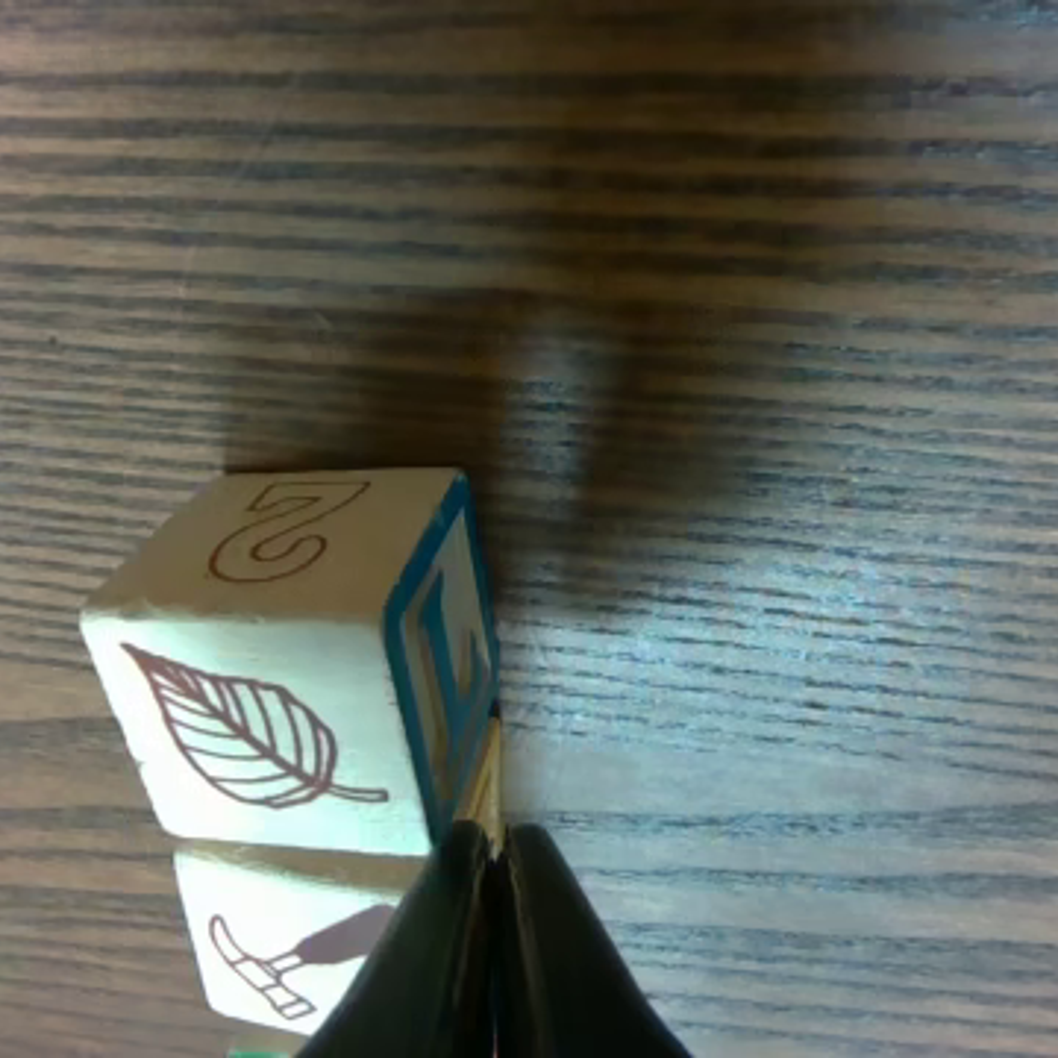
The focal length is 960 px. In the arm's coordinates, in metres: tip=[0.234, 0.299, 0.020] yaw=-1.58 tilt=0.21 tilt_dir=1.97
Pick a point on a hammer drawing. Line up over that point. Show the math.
Hammer drawing: pixel (271, 941)
Where the gripper would land: (535, 697)
Gap right in the image: about -0.024 m
Gap up in the image: about -0.013 m
Image right, in the arm's axes = (cos(yaw), sin(yaw)) = (cos(-1.58), sin(-1.58)) = (-0.009, -1.000)
Image up, in the arm's axes = (-sin(yaw), cos(yaw)) = (1.000, -0.009)
Move = gap right * image right + gap up * image up = -0.024 * (-0.009, -1.000) + (-0.013) * (1.000, -0.009) = (-0.013, 0.024) m
Target = tip + move = (0.234, 0.299) + (-0.013, 0.024) = (0.221, 0.323) m
Length of the move = sqrt((-0.013)^2 + 0.024^2) = 0.027 m
Lined up before moving (within 0.02 m)? 0.027 >= 0.02, so no
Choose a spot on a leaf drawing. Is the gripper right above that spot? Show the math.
Leaf drawing: pixel (271, 721)
Where the gripper would land: (535, 697)
Gap right in the image: about -0.020 m
Gap up in the image: about 0.019 m (measured in the arm's xy plane; from this camera angle, the point appears below the landing spot)
Image right, in the arm's axes = (cos(yaw), sin(yaw)) = (cos(-1.58), sin(-1.58)) = (-0.009, -1.000)
Image up, in the arm's axes = (-sin(yaw), cos(yaw)) = (1.000, -0.009)
Move = gap right * image right + gap up * image up = -0.020 * (-0.009, -1.000) + 0.019 * (1.000, -0.009) = (0.019, 0.020) m
Target = tip + move = (0.234, 0.299) + (0.019, 0.020) = (0.253, 0.319) m
Length of the move = sqrt(0.019^2 + 0.020^2) = 0.028 m
Lined up (within 0.02 m)? 0.028 >= 0.02, so no
